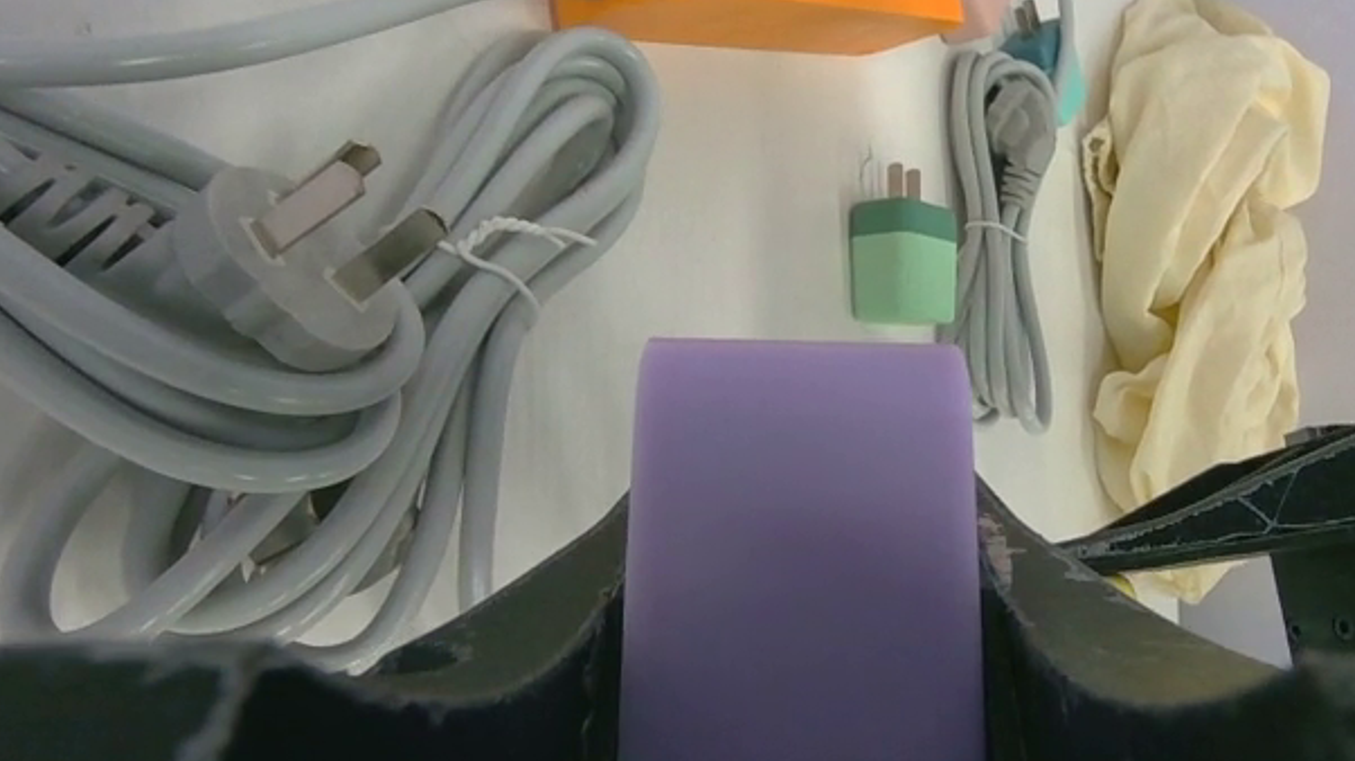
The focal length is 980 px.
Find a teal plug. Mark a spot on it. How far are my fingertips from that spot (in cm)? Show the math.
Where the fingertips would meet: pixel (812, 466), depth: about 14.9 cm
Teal plug: pixel (899, 226), depth: about 35.9 cm
Ahead = object depth - fingertip depth = 35.9 - 14.9 = 21.0 cm
Right of the fingertips: about 2.9 cm
Down from the fingertips: about -6.2 cm
Total distance = sqrt(ahead^2 + right^2 + down^2) = sqrt(21.0^2 + 2.9^2 + (-6.2)^2) = 22.1 cm
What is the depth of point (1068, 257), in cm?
54.1
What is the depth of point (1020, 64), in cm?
44.8
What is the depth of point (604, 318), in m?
0.273
